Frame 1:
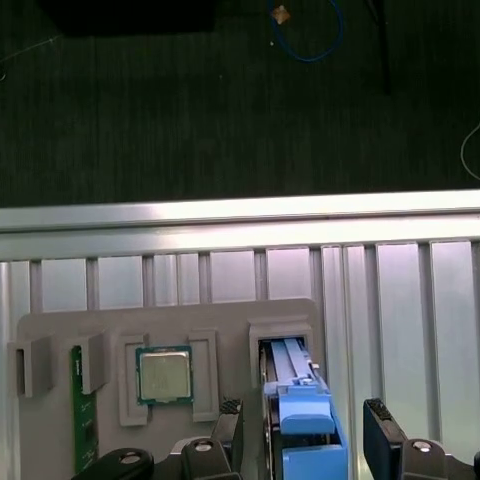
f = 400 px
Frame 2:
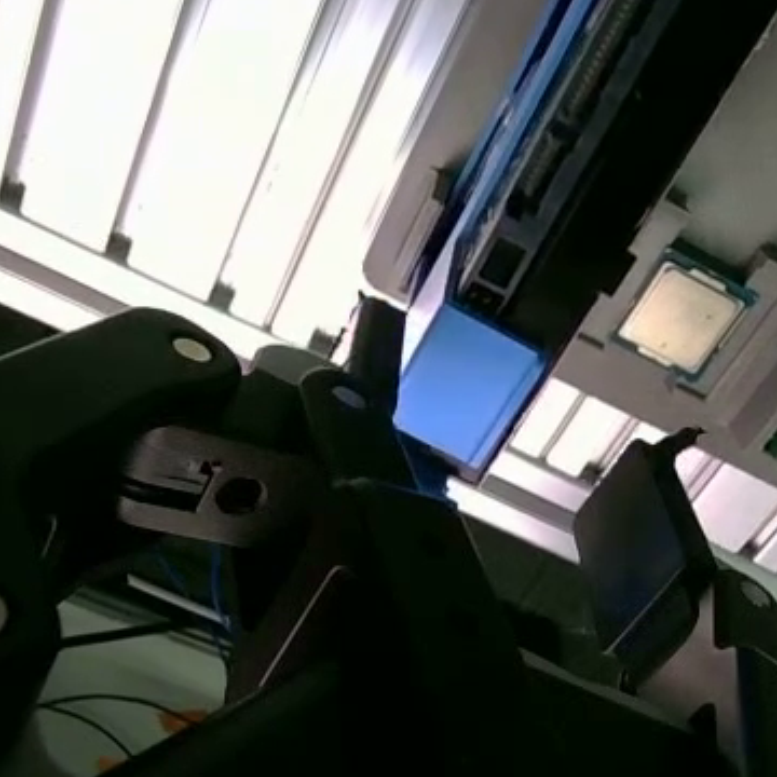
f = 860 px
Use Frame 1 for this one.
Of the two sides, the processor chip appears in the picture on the left.
